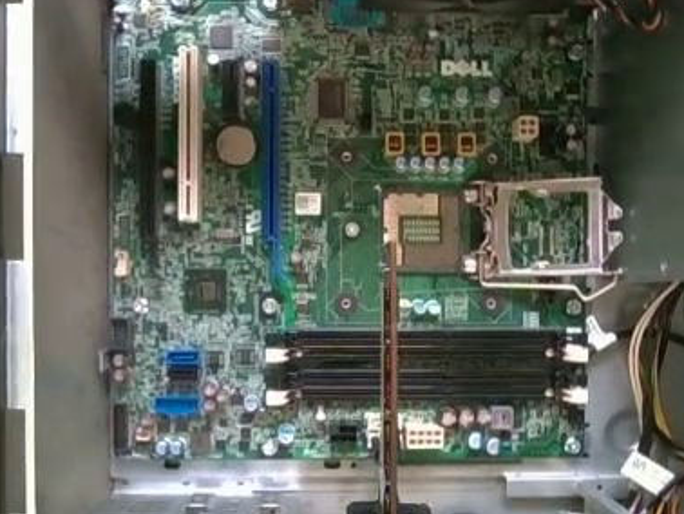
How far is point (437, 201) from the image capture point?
36.8 cm

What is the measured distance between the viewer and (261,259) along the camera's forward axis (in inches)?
14.43

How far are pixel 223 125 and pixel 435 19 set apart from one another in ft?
0.398

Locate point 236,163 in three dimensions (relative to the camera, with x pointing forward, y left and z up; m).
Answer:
(0.363, 0.053, 0.046)

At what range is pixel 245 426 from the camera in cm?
36.3

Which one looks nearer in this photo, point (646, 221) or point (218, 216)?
point (646, 221)

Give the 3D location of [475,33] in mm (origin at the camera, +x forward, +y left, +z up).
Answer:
(374, -68, 114)

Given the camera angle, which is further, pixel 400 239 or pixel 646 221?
pixel 400 239

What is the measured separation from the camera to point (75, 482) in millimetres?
312

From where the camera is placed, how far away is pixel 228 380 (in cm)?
36.3

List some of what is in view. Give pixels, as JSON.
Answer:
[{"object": "ram", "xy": [388, 408]}]

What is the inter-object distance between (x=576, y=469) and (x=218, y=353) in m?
0.200

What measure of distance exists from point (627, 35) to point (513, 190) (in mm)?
90

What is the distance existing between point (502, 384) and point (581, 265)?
0.235ft

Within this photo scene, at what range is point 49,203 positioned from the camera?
295mm

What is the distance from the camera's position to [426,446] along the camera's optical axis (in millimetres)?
354

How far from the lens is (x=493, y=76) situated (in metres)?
0.374

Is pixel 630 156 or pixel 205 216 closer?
pixel 630 156
